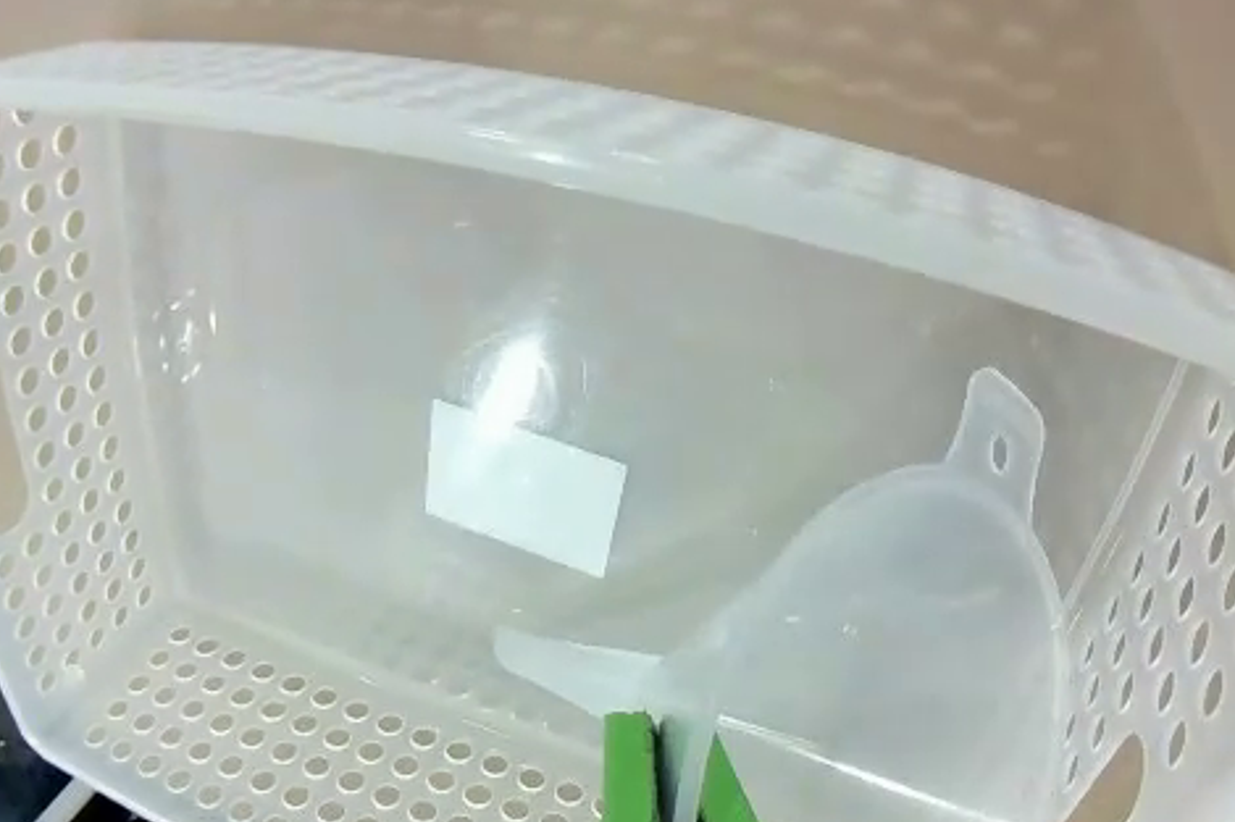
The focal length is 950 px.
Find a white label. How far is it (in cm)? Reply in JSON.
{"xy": [529, 481], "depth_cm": 23.2}
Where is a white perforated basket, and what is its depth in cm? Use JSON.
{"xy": [3, 368], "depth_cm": 19.5}
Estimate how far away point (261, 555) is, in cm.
28.5
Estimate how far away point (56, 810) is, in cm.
134.5
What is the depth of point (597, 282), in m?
0.195
